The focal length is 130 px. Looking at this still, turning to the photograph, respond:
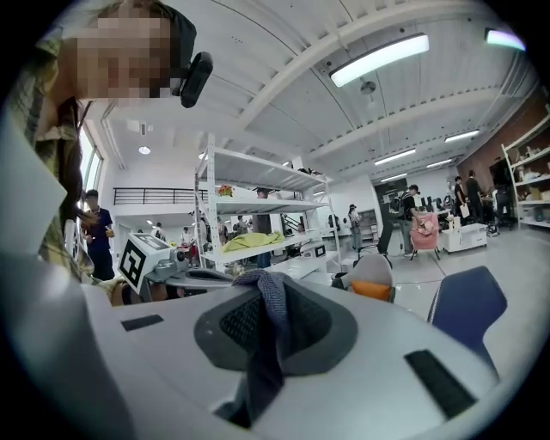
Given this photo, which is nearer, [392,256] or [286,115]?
[286,115]

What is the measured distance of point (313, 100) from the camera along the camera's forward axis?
61.19 inches

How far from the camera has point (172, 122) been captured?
1.23 meters

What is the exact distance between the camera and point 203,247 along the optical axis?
1.26 metres

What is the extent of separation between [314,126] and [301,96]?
2.621 feet

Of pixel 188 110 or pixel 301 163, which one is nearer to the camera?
pixel 188 110

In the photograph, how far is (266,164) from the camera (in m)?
1.31

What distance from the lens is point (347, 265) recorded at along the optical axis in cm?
189.5

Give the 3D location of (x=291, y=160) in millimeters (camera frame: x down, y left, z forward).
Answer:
(-1300, -302, 2873)

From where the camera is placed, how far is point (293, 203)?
148.0 cm

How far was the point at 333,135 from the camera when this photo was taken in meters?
2.47

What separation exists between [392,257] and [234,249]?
11.470 ft

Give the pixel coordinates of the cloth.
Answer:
(266, 336)

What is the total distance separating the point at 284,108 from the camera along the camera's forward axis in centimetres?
170.5

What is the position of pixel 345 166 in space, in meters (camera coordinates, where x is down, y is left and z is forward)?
(-1.785, -2.403, 4.181)

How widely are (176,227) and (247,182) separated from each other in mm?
6566

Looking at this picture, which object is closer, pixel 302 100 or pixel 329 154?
pixel 302 100

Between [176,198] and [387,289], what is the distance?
8.02 metres
